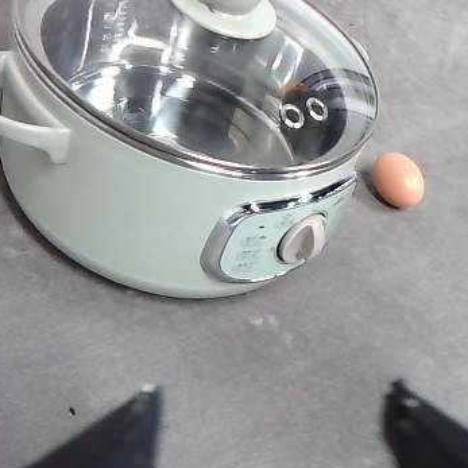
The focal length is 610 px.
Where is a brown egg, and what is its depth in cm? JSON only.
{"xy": [397, 178], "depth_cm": 57.2}
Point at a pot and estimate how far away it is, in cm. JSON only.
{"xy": [176, 171], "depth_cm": 32.8}
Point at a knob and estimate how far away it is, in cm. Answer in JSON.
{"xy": [301, 243], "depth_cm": 39.5}
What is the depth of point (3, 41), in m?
0.550
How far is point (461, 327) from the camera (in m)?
0.521
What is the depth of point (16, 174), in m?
0.397
